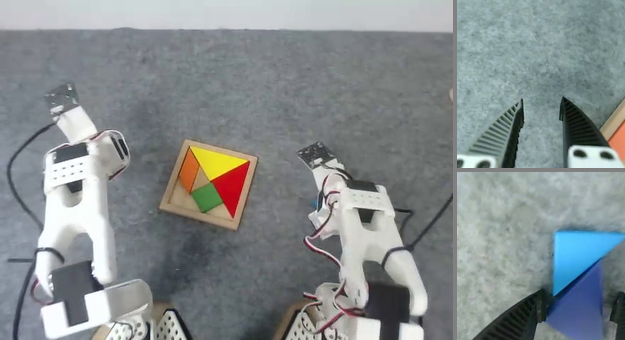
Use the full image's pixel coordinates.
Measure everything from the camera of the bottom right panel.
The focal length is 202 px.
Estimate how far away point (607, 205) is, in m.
0.100
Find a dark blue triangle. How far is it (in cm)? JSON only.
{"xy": [580, 314], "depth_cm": 11.6}
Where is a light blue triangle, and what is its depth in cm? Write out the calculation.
Pixel: (578, 253)
Edge pixels: (562, 231), (590, 265)
Span in pixels = √((590 − 562)² + (265 − 231)²) = 44 px
Actual span ≈ 2.3 cm
Distance from the camera = focal length × actual span / span in pixels = 202 × 2.3 / 44 = 10.6 cm
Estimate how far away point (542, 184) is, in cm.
9.6
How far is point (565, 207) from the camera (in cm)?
10.0
